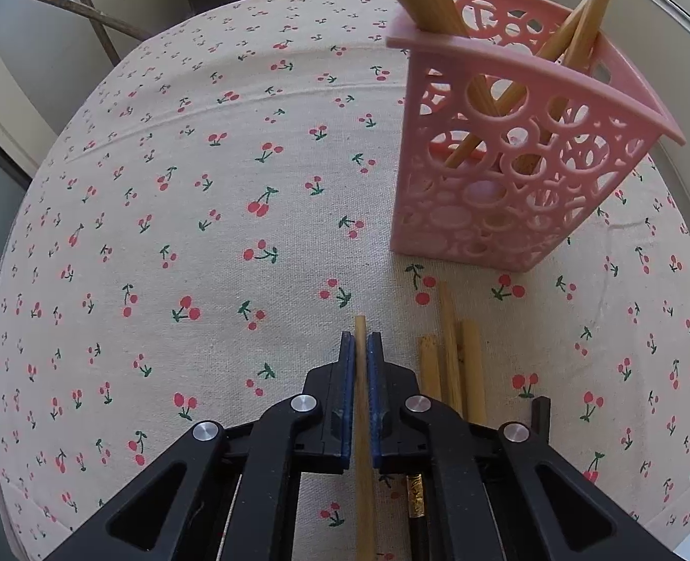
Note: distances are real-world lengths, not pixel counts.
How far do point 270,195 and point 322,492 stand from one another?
14.3 cm

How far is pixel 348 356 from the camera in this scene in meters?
0.107

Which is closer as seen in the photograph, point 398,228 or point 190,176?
point 398,228

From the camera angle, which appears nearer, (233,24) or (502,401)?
(502,401)

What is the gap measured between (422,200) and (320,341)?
0.070 meters

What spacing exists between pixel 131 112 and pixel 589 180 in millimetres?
322

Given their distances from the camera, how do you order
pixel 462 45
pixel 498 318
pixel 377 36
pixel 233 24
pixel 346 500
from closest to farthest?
1. pixel 462 45
2. pixel 346 500
3. pixel 498 318
4. pixel 377 36
5. pixel 233 24

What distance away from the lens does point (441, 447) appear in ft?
0.207

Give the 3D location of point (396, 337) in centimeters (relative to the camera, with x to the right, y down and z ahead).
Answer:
(2.2, 2.4, 12.9)

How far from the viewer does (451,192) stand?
0.091 metres

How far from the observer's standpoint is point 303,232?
0.485ft

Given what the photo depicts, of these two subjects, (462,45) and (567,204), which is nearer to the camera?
(462,45)

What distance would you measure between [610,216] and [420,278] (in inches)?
5.36

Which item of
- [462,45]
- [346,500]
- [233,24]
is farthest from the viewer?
[233,24]

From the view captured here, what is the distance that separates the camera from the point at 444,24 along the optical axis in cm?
4.3

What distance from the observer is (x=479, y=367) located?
0.388ft

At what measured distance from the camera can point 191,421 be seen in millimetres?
121

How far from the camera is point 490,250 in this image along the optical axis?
120 millimetres

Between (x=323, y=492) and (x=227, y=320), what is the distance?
0.086 m

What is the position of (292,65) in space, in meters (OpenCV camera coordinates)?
(-0.042, -0.161, 0.194)

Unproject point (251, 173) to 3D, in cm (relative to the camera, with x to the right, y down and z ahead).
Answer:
(-5.3, -5.9, 16.3)

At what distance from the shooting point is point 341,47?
19.6 cm

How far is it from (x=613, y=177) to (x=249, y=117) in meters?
0.199
